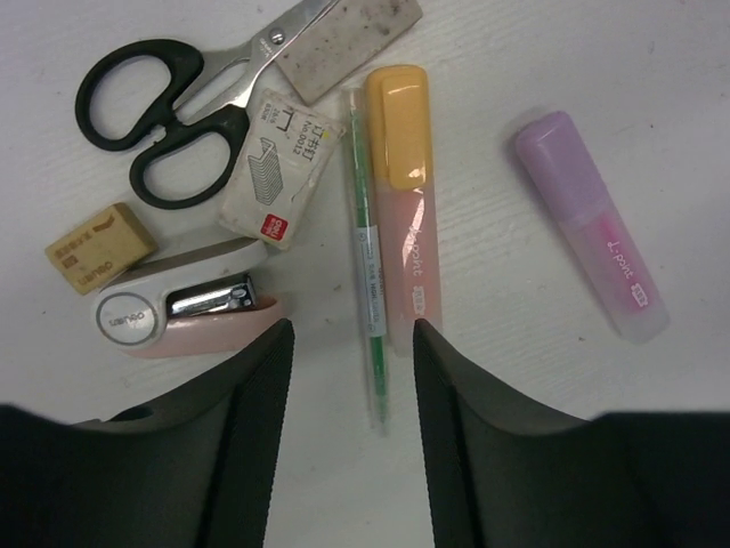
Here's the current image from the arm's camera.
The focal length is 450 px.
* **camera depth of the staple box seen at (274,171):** 16.3 centimeters.
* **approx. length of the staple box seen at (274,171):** 5.1 centimeters.
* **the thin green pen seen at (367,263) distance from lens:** 18.8 centimeters.
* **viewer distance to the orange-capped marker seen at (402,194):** 17.4 centimeters.
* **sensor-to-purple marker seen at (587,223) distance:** 18.8 centimeters.
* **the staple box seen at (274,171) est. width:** 2.9 centimeters.
